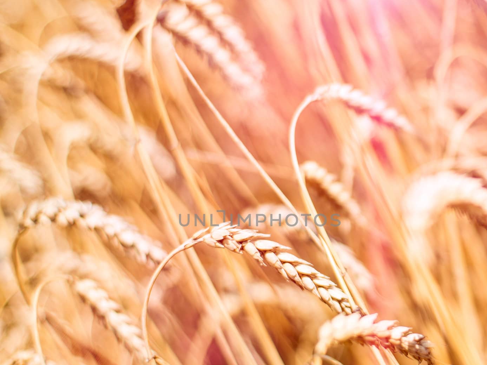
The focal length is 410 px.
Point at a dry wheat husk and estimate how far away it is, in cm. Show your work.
Location: (276, 261)
Endpoints: (205, 229), (350, 303)
Size in pixels = sqrt((350 - 205)**2 + (303 - 229)**2) = 163 px
Physical size ~ 8.3 cm
Depth = focal length * physical size / size in pixels = 410 * 8.3 / 163 = 20.9 cm
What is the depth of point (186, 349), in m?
0.397
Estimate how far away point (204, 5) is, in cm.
28.0
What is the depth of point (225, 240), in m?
0.216
